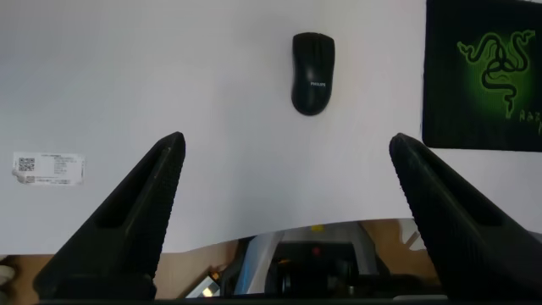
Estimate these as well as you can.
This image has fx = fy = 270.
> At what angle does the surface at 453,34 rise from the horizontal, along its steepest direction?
1°
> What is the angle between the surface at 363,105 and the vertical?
90°
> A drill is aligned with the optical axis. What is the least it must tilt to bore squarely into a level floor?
11°
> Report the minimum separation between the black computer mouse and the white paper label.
27.6 centimetres
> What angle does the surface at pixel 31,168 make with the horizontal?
1°
